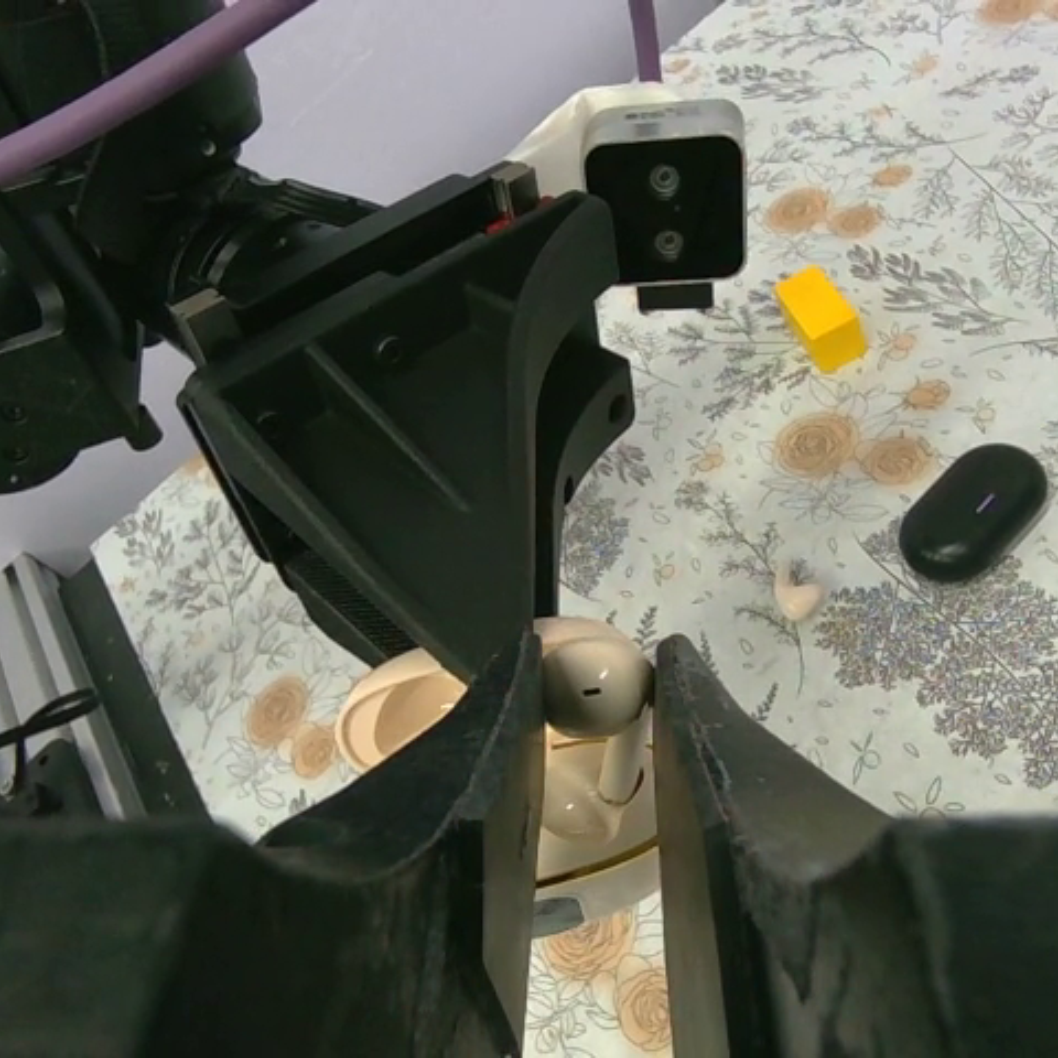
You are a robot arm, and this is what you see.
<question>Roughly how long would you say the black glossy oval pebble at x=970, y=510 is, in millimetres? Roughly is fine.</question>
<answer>66 millimetres.</answer>
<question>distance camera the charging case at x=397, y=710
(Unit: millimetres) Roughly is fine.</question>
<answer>160 millimetres.</answer>
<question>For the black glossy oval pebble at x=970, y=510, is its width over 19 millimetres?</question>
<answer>Yep.</answer>
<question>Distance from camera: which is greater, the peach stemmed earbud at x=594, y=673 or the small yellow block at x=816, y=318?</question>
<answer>The small yellow block.</answer>
